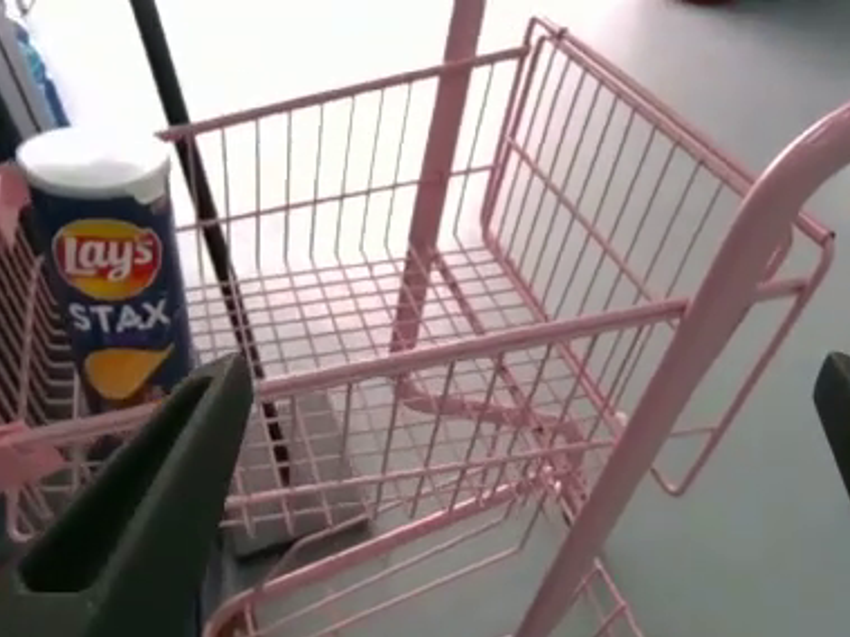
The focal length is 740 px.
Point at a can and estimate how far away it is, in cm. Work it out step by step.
Position in the image: (99, 169)
Edge pixels: (50, 279), (176, 246)
Apparent size = √((176 − 50)² + (279 − 246)²) = 130 px
Physical size ≈ 6.5 cm
Distance from the camera = focal length × physical size ÷ apparent size = 740 × 6.5 ÷ 130 = 37.0 cm
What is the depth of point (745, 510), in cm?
120.5
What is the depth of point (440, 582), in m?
1.047
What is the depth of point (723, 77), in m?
2.391
